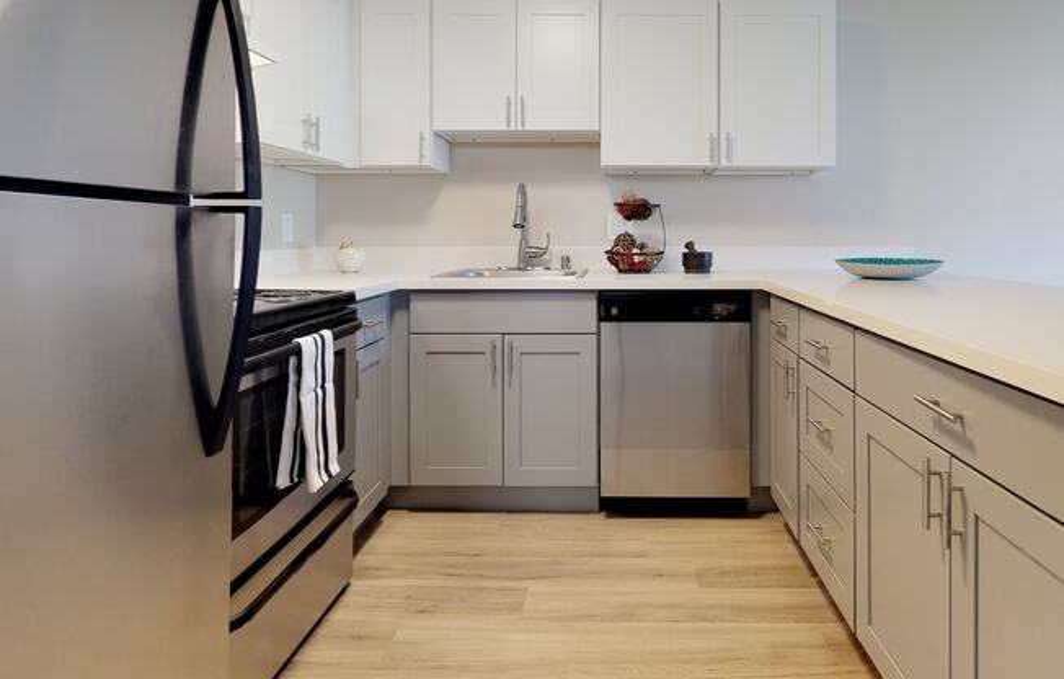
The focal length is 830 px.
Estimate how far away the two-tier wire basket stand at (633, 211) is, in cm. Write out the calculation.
Opposite edges: (635, 194), (635, 274)
True span ≈ 32.9 cm
Span in the image = 274 - 194 = 80 px
Distance = focal length * true span / span in the image = 830 * 32.9 / 80 = 341.3 cm
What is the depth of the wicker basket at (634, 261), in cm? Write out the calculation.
Opposite edges: (605, 257), (663, 258)
True span ≈ 23.1 cm
Span in the image = sqrt((663 - 605)^2 + (258 - 257)^2) = 58 px
Distance = focal length * true span / span in the image = 830 * 23.1 / 58 = 330.6 cm
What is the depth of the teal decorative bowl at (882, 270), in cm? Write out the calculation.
Opposite edges: (837, 264), (942, 264)
True span ≈ 32.0 cm
Span in the image = 942 - 837 = 105 px
Distance = focal length * true span / span in the image = 830 * 32.0 / 105 = 253.0 cm
